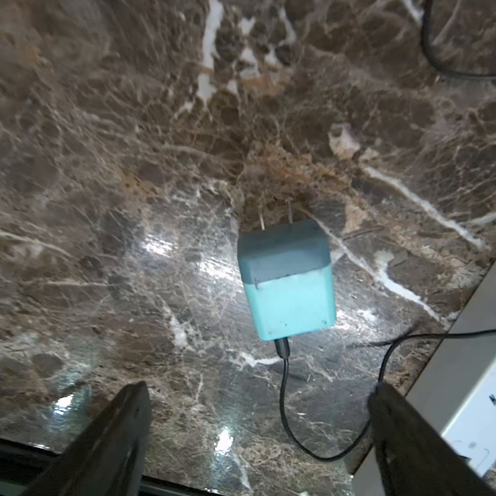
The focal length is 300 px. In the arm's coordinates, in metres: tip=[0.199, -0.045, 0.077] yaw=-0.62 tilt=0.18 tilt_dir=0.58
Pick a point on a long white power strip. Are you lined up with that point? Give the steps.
Long white power strip: pixel (487, 381)
Going straight down, the gripper lands at: (250, 313)
Offset right in the picture ≈ 0.118 m
Offset up in the picture ≈ -0.036 m
Picture right, in the arm's axes = (cos(yaw), sin(yaw)) = (cos(-0.62), sin(-0.62)) = (0.814, -0.581)
Picture up, in the arm's axes = (-sin(yaw), cos(yaw)) = (0.581, 0.814)
Move = offset right · picture right + offset up · picture up = 0.118 · (0.814, -0.581) + (-0.036) · (0.581, 0.814) = (0.075, -0.098) m
Target = tip + move = (0.199, -0.045) + (0.075, -0.098) = (0.274, -0.143) m
Distance to move = √(0.075² + (-0.098)²) = 0.123 m
Lined up (within 0.02 m)? 0.123 ≥ 0.02, so no
